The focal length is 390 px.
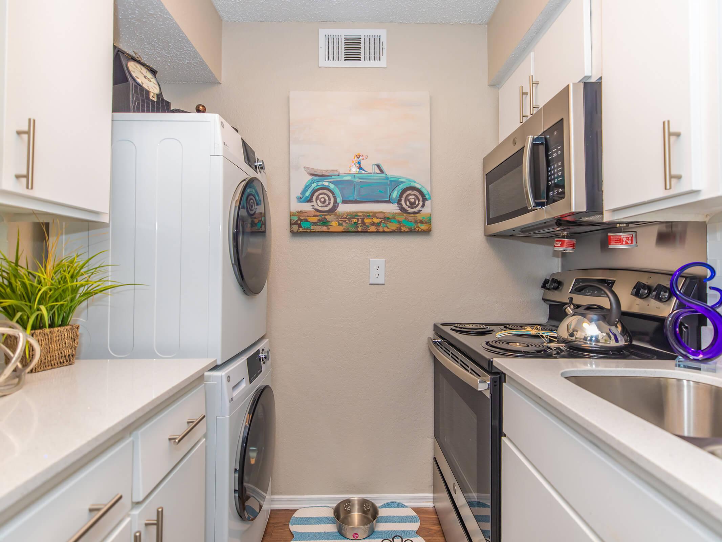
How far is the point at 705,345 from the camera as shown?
1204 mm

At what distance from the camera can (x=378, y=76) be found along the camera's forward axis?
2147 mm

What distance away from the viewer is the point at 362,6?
202 centimetres

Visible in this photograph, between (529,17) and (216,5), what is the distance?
1.54m

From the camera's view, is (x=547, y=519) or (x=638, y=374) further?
(x=638, y=374)

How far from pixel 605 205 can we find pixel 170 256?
58.1 inches

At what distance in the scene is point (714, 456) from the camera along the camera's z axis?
0.67 meters

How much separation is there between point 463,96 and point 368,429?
1.92 metres

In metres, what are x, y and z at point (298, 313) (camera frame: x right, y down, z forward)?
(-0.34, 0.23, 2.14)

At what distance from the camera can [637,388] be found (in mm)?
1110

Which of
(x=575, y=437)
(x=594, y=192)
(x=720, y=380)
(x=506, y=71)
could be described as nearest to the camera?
(x=575, y=437)

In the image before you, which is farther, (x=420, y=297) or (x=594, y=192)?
(x=420, y=297)

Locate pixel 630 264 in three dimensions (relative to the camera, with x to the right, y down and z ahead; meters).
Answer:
(1.11, -0.03, 1.58)

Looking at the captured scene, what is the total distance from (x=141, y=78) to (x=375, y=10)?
1243 mm

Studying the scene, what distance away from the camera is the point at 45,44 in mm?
1029

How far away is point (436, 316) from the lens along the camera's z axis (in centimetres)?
215

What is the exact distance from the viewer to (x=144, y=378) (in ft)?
3.51

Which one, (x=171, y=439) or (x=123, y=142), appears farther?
(x=123, y=142)

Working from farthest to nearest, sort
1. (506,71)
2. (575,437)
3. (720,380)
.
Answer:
(506,71) → (720,380) → (575,437)

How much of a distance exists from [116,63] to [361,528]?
2.18 metres

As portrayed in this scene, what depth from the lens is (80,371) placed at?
3.77 feet

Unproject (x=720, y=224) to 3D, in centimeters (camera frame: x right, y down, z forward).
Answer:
(111, -14, 118)

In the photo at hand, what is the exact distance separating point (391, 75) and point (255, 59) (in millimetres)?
753
